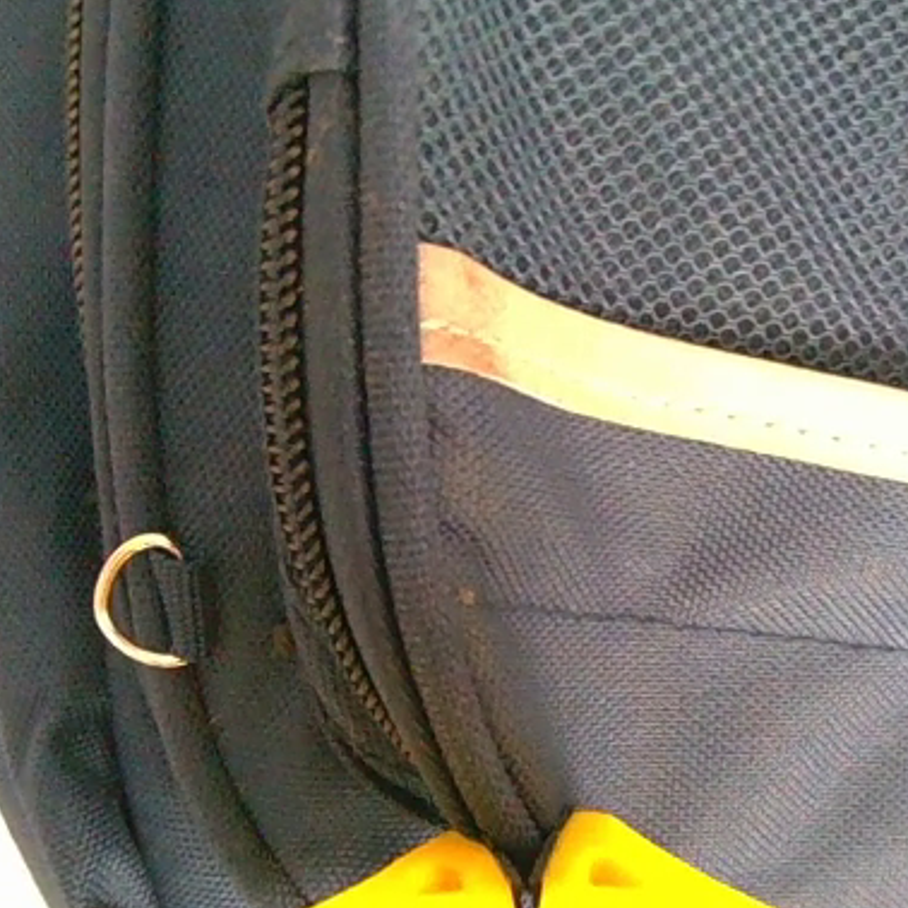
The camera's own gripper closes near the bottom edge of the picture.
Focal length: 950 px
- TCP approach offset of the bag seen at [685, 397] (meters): 0.015
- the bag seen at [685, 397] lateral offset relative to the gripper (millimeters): right: 14
